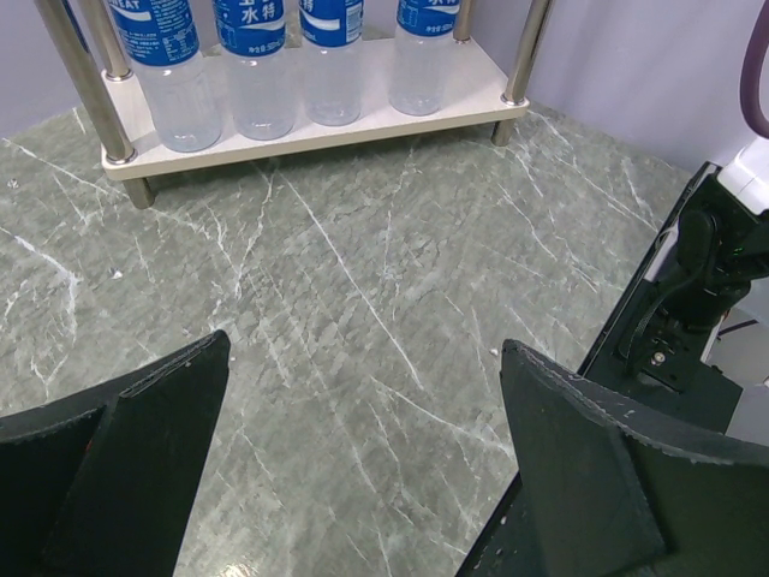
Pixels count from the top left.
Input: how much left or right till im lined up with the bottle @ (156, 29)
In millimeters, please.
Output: It comes to 189 millimeters left.
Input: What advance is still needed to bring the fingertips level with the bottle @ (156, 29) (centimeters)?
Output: I'd say 33.6 centimeters.
